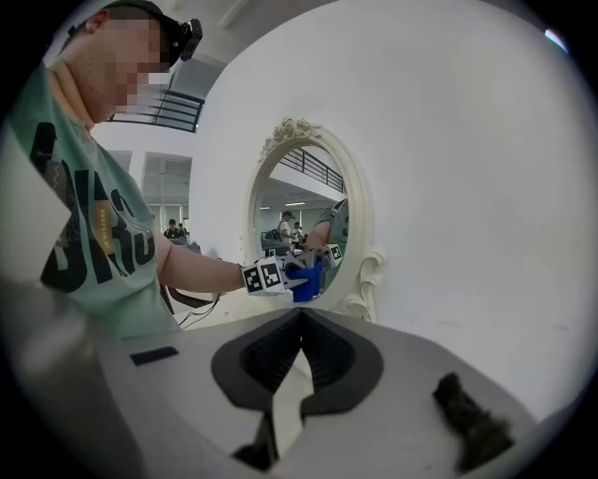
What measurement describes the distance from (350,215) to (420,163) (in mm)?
207

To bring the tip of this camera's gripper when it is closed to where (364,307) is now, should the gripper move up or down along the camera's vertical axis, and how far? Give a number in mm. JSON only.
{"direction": "down", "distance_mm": 117}

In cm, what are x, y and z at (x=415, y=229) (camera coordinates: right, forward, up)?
(25.6, 26.5, 2.3)

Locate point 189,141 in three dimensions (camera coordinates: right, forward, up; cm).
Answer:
(-183.5, 167.0, 161.2)

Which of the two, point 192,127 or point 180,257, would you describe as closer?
point 180,257

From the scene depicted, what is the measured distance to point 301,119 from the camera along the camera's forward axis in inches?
14.30

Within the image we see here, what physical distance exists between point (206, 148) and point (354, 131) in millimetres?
1579

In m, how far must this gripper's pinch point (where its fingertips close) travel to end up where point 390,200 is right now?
0.320

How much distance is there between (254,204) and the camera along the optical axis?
0.609 m

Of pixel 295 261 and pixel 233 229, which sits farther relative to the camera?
pixel 233 229

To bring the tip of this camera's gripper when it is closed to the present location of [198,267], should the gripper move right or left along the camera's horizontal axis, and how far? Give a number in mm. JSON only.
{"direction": "left", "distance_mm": 249}

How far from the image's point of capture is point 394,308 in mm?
301

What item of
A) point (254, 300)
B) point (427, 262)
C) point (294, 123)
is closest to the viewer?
point (427, 262)

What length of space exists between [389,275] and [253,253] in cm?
54.1

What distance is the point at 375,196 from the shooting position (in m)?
0.313

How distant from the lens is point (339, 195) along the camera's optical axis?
0.375m

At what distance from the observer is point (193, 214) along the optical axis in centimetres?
154.6

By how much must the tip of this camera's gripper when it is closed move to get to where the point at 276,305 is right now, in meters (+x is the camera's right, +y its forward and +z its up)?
(-0.097, 0.445, -0.220)

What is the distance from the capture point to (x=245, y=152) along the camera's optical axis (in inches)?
25.90

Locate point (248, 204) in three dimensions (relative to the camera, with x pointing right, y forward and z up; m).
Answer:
(-0.235, 0.596, 0.158)

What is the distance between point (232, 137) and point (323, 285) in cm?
103.7

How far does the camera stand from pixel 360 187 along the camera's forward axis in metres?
0.302

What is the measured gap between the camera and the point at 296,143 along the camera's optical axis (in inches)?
17.16

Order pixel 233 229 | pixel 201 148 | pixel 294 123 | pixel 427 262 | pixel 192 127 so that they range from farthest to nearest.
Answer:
pixel 192 127 > pixel 201 148 > pixel 233 229 > pixel 294 123 > pixel 427 262

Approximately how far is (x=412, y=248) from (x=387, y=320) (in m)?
0.200

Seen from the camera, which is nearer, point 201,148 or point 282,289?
point 282,289

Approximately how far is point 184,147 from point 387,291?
297.0 cm
